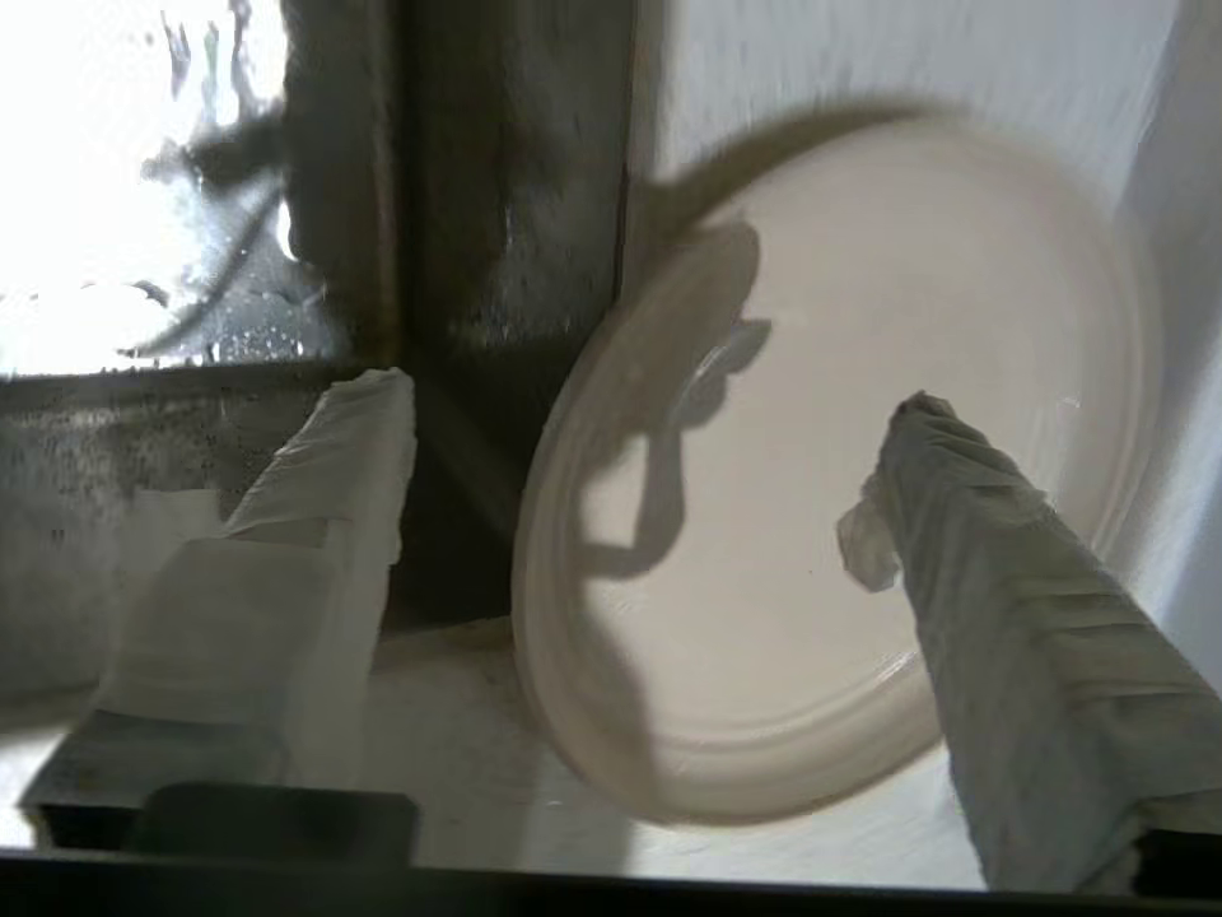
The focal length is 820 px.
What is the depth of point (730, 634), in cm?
25.1
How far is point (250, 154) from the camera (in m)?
0.350
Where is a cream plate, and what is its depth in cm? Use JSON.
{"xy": [810, 536], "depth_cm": 25.0}
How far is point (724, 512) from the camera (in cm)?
23.3
